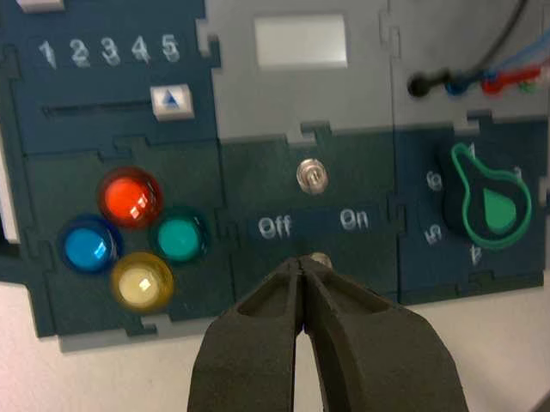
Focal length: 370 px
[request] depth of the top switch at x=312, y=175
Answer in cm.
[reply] 21
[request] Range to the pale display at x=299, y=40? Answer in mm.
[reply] 200
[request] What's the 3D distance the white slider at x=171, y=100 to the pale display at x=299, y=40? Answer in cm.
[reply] 8
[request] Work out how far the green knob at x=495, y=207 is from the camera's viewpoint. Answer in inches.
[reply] 8
